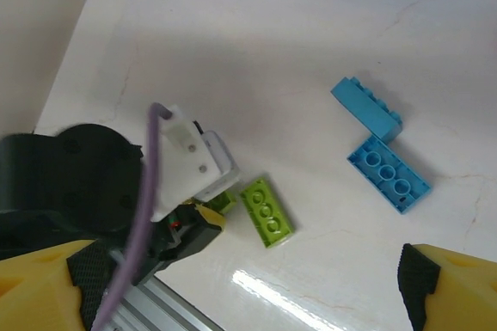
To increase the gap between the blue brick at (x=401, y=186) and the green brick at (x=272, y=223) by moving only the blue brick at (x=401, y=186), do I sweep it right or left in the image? right
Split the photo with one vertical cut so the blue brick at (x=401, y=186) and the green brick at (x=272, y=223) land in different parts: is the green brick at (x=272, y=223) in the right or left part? left
